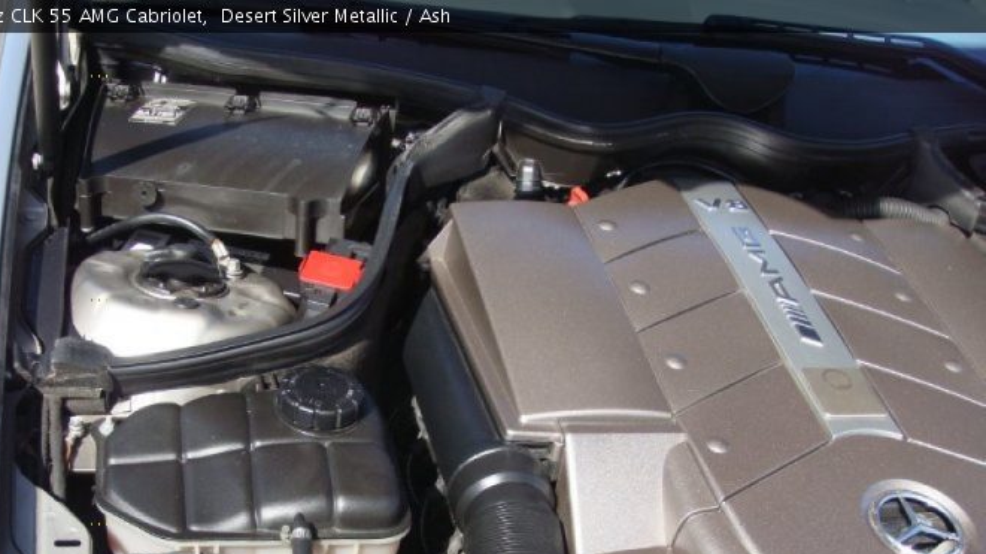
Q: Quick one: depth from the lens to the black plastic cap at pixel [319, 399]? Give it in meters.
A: about 1.55 m
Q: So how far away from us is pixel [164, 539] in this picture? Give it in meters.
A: about 1.47 m
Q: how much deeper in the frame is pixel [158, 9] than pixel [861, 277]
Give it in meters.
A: about 0.27 m
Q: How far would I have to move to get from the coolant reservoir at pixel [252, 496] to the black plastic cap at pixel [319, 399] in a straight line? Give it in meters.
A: about 0.11 m
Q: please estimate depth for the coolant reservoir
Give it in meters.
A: about 1.49 m
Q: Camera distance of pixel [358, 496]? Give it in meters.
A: about 1.50 m
